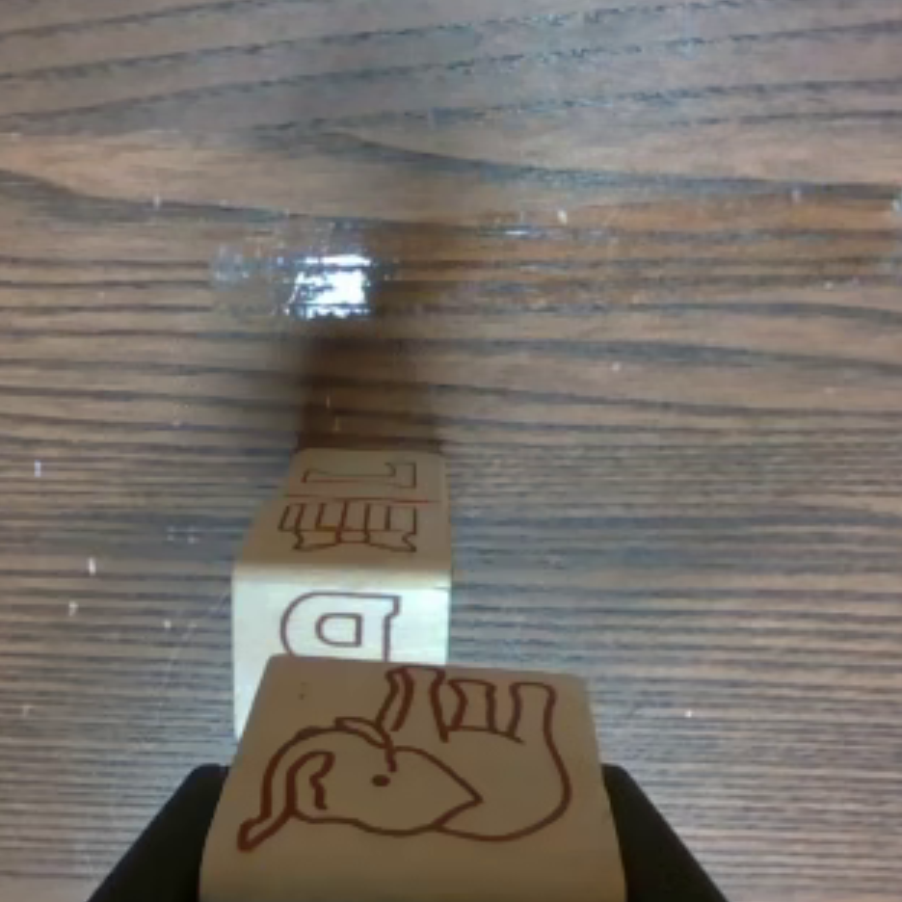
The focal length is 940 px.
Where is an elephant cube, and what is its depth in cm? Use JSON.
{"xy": [411, 860], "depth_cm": 7.2}
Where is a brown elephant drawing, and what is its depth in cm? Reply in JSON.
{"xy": [449, 767], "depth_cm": 8.2}
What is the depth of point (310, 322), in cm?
17.9
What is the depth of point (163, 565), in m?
0.194
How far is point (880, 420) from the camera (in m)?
0.180
